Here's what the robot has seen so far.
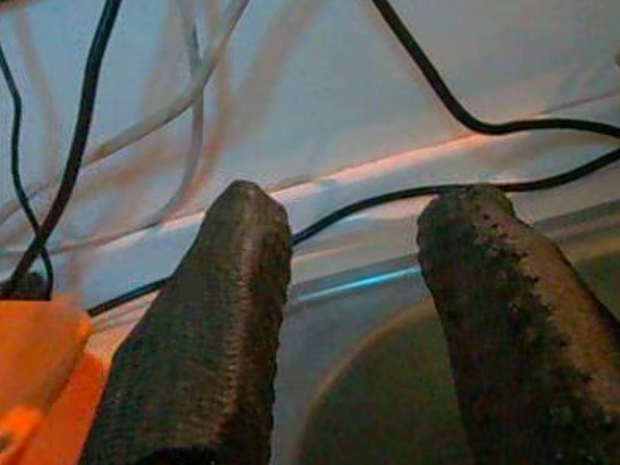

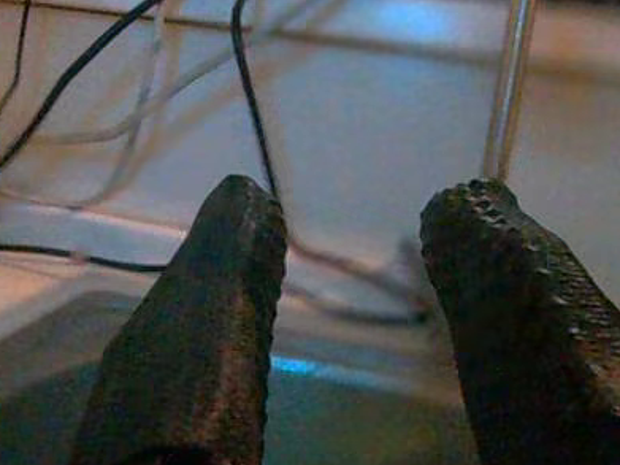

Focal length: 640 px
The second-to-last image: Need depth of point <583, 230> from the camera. 33.8 centimeters
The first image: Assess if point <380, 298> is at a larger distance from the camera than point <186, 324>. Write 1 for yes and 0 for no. 1
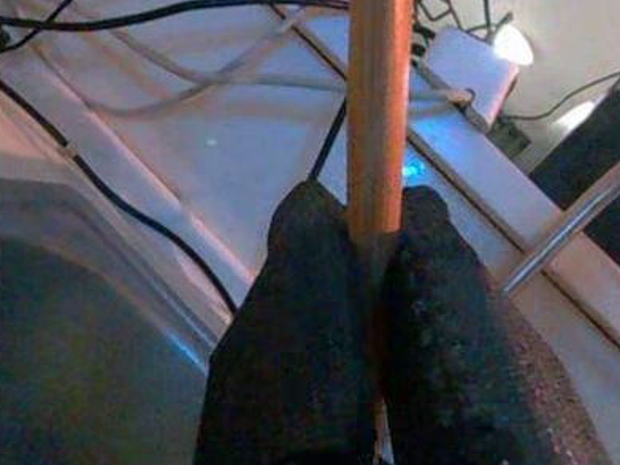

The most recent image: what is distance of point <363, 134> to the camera 8.4 centimeters
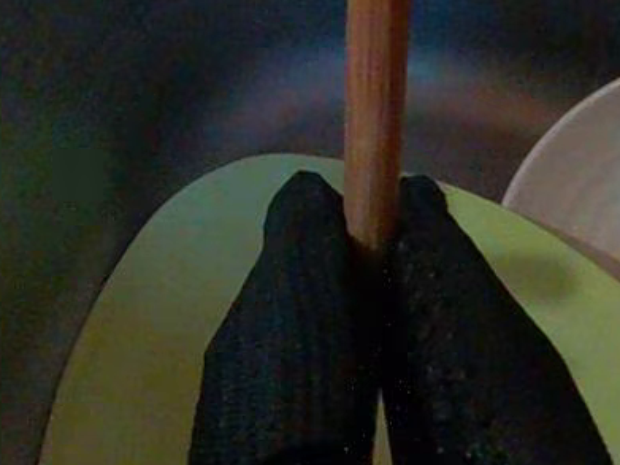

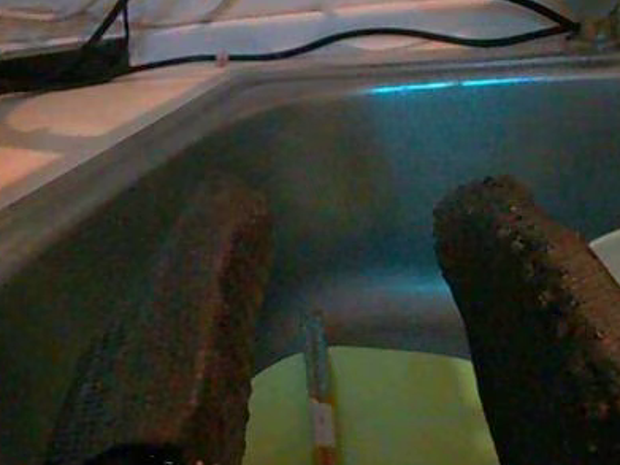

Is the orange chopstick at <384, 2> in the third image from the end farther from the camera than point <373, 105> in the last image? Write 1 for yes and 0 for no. 0
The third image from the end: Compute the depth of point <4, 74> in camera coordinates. 50.1 centimeters
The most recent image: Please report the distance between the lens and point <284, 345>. 44.9 centimeters
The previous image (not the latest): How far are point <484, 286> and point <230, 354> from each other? 2.8 centimeters
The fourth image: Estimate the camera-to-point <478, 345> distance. 6.5 centimeters
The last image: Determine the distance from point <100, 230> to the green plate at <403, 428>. 19.3 centimeters
